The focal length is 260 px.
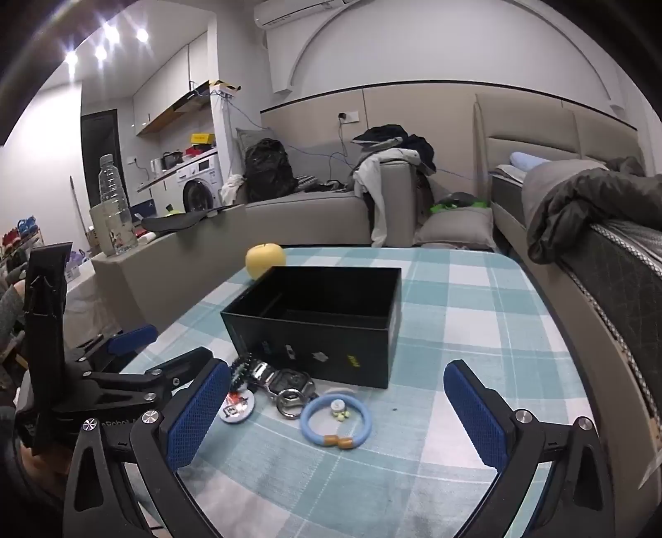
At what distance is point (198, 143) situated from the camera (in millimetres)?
1813

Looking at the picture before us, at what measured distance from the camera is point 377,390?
0.23 metres

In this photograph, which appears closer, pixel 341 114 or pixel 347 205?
pixel 347 205

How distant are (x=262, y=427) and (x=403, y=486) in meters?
0.13

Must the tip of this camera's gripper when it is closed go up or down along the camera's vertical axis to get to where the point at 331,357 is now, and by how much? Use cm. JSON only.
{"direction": "down", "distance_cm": 2.8}

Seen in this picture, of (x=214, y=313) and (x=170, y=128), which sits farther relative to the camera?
(x=170, y=128)

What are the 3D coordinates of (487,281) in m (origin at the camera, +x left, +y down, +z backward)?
(-0.248, -0.009, -0.375)

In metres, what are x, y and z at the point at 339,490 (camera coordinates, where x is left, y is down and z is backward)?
(0.000, 0.149, -0.144)

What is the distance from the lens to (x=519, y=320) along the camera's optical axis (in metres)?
0.28

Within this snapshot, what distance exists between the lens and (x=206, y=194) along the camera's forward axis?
1.92 metres

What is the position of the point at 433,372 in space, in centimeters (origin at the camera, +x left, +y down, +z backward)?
(-9.6, 8.7, -23.6)

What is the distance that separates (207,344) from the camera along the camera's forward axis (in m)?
0.32

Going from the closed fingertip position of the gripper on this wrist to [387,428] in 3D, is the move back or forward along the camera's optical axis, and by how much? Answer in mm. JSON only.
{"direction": "forward", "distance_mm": 60}

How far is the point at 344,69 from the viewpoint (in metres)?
1.55

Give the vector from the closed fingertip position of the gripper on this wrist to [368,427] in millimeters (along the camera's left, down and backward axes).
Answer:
(-24, 80, -59)

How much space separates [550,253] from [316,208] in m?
1.24

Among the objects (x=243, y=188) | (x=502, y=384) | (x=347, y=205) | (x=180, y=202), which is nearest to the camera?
(x=502, y=384)

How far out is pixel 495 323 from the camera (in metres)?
0.28

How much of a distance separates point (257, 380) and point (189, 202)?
7.908ft

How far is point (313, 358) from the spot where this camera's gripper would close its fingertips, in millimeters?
113

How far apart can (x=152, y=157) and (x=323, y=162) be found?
2.63m

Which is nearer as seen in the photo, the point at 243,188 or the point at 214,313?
the point at 214,313

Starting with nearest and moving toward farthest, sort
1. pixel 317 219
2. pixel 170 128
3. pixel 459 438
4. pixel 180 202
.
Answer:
pixel 459 438 → pixel 317 219 → pixel 180 202 → pixel 170 128

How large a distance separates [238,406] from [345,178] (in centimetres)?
186.1

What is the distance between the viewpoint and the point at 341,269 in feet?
1.02

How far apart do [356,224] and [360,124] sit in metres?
1.01

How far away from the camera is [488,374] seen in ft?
0.71
